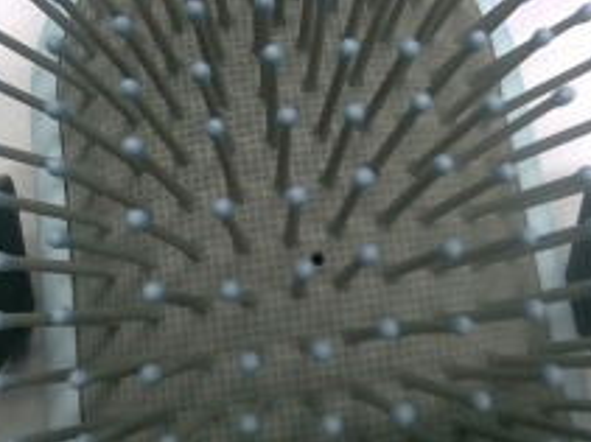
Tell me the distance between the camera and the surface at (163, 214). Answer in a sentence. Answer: Its depth is about 8.0 centimeters.
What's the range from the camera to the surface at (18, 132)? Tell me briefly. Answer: Roughly 10.0 centimeters.
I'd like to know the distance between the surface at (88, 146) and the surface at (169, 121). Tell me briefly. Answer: Close to 1.2 centimeters.
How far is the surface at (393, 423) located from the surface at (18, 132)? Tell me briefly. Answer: Just about 7.5 centimeters.
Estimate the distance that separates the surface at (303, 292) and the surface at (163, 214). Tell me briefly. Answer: Somewhere around 2.1 centimeters.
